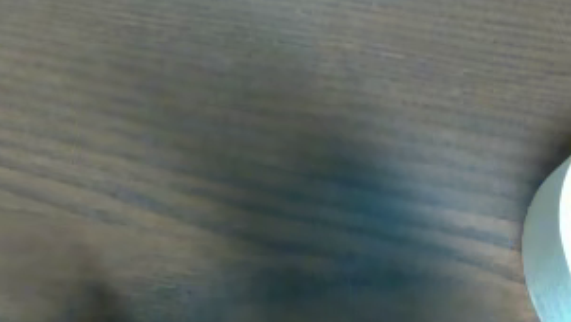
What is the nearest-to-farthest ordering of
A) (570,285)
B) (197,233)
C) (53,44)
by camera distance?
(570,285)
(197,233)
(53,44)

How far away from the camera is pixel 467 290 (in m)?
0.188

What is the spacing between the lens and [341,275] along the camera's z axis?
0.186 meters

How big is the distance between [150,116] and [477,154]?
0.352 ft

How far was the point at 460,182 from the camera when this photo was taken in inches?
8.00

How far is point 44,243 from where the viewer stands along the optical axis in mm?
180

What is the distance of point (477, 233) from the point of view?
7.73 inches

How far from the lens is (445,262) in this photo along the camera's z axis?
0.191m

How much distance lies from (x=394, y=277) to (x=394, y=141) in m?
0.046

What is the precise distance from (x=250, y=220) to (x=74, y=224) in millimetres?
54

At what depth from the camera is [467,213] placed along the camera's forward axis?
0.652 ft

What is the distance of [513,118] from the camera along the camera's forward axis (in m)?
0.216

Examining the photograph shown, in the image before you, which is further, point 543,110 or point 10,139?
point 543,110

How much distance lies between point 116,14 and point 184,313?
0.371 feet

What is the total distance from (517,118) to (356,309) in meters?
0.087

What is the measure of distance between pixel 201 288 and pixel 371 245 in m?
0.053

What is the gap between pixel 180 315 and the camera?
0.176 meters

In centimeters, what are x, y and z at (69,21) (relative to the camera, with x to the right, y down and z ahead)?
(-8.0, -5.2, 21.7)

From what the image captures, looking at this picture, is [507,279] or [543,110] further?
[543,110]

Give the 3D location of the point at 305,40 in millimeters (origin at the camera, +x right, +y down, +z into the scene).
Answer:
(6, -43, 223)

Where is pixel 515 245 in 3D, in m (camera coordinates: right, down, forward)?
(0.068, 0.025, 0.196)

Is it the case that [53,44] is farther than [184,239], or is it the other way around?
[53,44]

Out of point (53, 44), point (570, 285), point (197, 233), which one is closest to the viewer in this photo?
point (570, 285)
